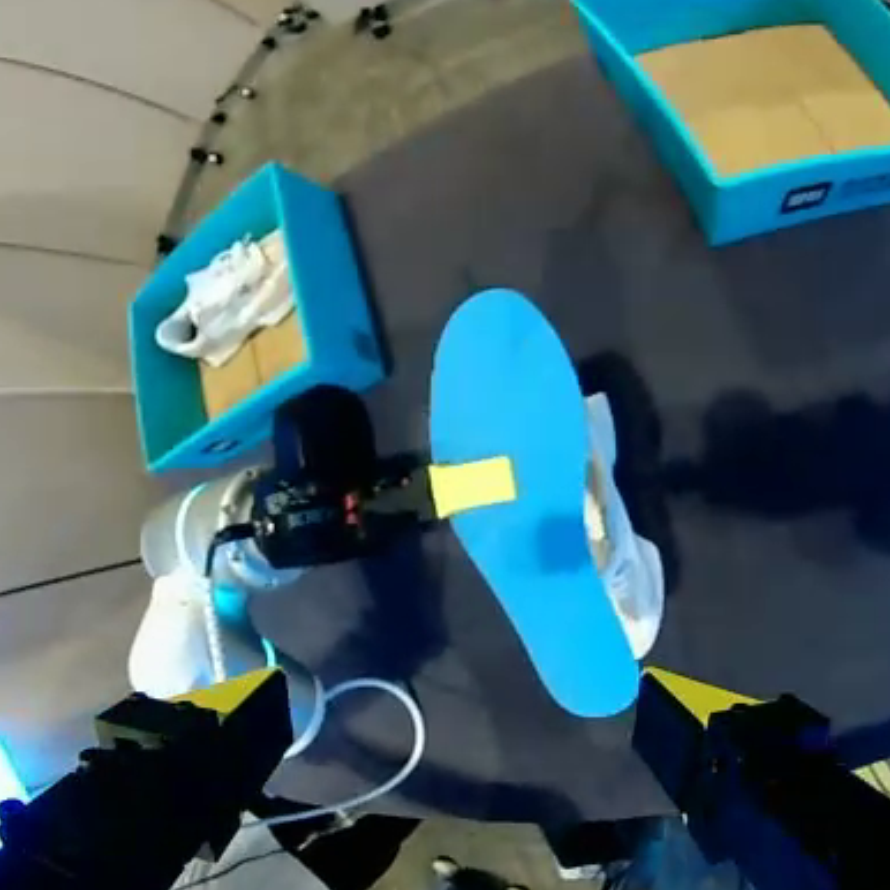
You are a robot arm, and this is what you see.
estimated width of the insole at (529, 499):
7.5 cm
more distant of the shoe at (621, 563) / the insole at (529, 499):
the shoe
